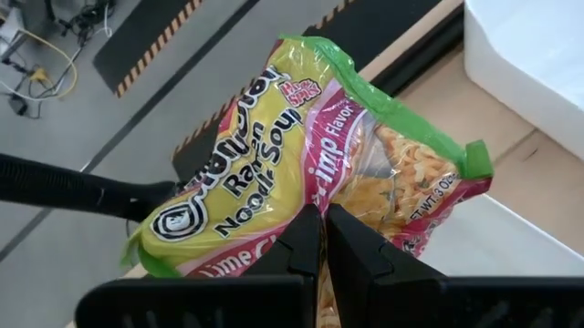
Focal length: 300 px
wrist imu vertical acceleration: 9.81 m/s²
The green-edged Maruchan noodle packet at (275, 164) is how far from the camera? No need to be exact.
=> Around 112 millimetres
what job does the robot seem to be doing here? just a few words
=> picking and moving packaged food
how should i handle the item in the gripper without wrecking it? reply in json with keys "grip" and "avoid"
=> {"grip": "gentle but secure", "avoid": "squeezing hard enough to crush the contents or tear the wrapper"}
Of the spot at (139, 205) and the spot at (168, 164), is the latter farther from the camera?
=> Yes
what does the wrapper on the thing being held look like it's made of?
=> it looks like thin, shiny plastic film, partly see-through.
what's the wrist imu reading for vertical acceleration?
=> the wrist imu reads 9.81 m/s² for vertical acceleration.
Hey, which is nearer the camera, the spot at (523, 178) or the spot at (130, 169)?
=> The spot at (523, 178)
depth of the spot at (553, 224)
No need to be exact.
=> Around 206 millimetres
